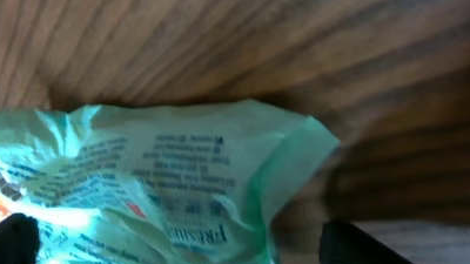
Operator: Can you tell me the distance from the gripper's fingers to the packet located at (155, 187)? [centimetres]
Robot: 1.4
